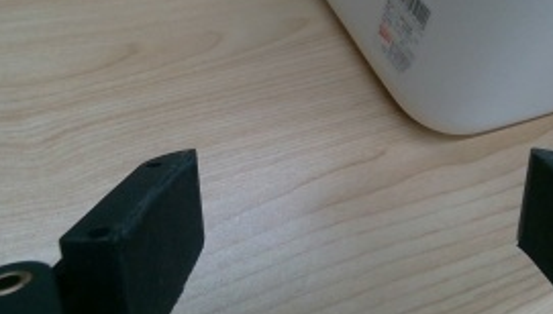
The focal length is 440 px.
> How far away from the viewer does the tub at (541, 11) sit?
137 millimetres
> The surface at (356, 262) vs the surface at (98, 109), which is nearer the lens?
The surface at (356, 262)
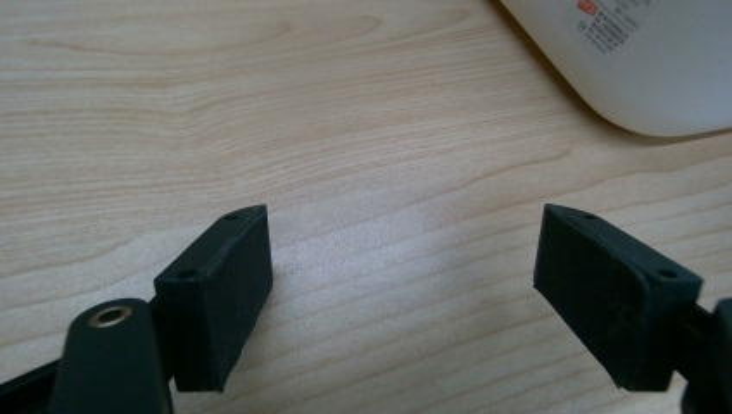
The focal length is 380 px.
> How far away from the viewer does the surface at (489, 313) sit?
110 millimetres
> The surface at (560, 192) vs the surface at (63, 292), which is nearer the lens?
The surface at (63, 292)
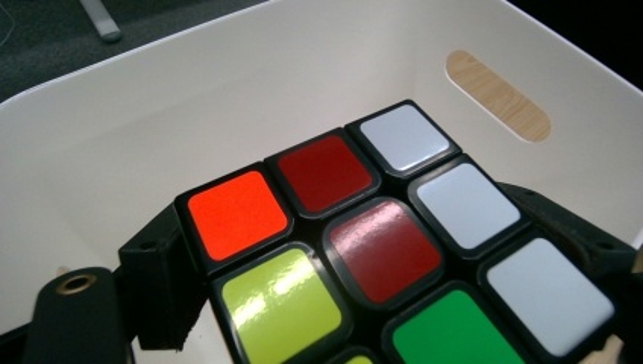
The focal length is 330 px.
> How far away from the viewer does the surface at (97, 167) sit?
159 millimetres
> The surface at (56, 223) vs the surface at (191, 156), which is nearer the lens?
The surface at (56, 223)
